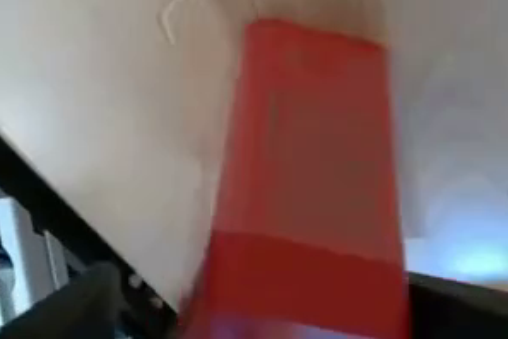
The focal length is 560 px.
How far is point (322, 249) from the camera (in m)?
0.08
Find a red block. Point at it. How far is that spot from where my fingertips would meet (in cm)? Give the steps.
Where the fingertips would meet: at (235, 287), depth ≈ 10.9 cm
Red block: at (298, 298), depth ≈ 7.4 cm
Ahead = object depth − fingertip depth = 7.4 − 10.9 = -3.5 cm
Right of the fingertips ≈ 0.5 cm
Down from the fingertips ≈ -0.4 cm
Total distance = √(ahead² + right² + down²) = √((-3.5)² + 0.5² + (-0.4)²) = 3.6 cm
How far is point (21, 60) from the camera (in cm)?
11.6
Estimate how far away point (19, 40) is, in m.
0.11
